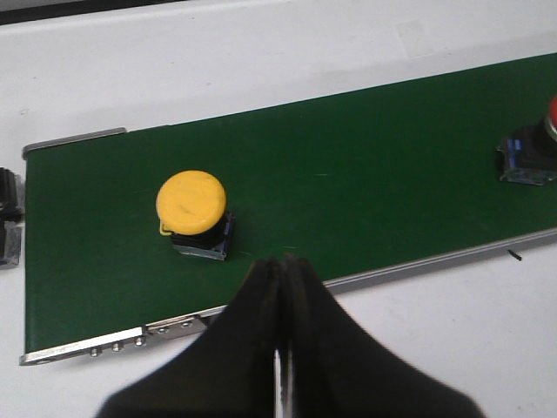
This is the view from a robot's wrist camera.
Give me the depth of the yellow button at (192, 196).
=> Estimated at 24.8 centimetres.
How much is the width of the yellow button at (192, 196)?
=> Roughly 3.9 centimetres.
